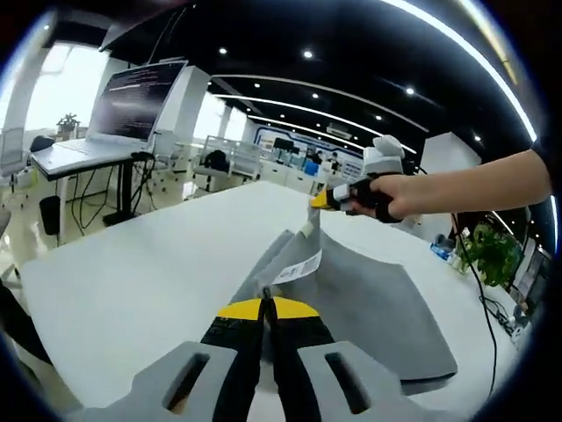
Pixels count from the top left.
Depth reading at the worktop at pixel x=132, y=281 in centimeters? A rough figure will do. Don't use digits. Seventeen centimetres
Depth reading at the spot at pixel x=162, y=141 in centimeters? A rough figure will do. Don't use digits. Two hundred sixty-four centimetres
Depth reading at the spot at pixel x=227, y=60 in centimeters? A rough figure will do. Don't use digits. Three hundred three centimetres
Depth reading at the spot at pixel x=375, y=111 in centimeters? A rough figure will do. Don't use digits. Three hundred fifty-three centimetres
